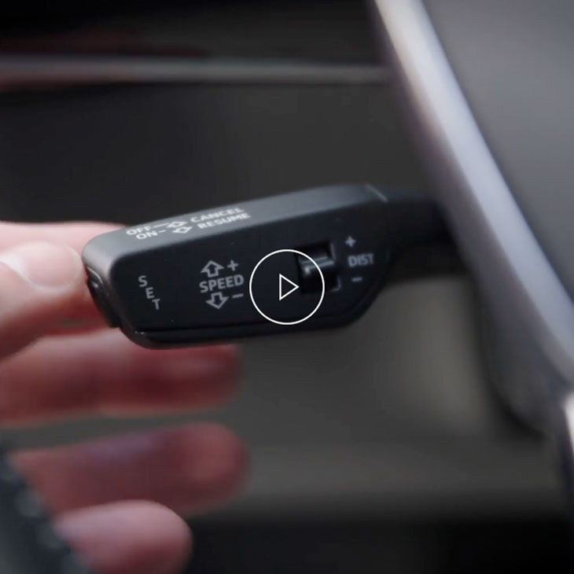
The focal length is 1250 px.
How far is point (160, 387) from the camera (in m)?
0.400
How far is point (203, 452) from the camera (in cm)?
38.8
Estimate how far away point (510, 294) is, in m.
0.261
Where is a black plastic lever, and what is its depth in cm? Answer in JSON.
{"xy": [256, 263], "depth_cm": 29.6}
